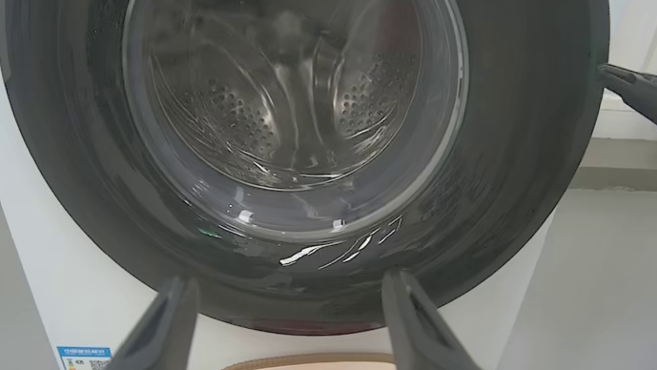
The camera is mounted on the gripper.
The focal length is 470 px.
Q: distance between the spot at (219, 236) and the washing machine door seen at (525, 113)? 308 millimeters
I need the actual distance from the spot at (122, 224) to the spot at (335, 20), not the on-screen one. 275 millimeters
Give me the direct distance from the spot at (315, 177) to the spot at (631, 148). 1341 millimeters
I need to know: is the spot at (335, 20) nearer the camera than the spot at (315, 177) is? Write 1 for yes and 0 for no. 1
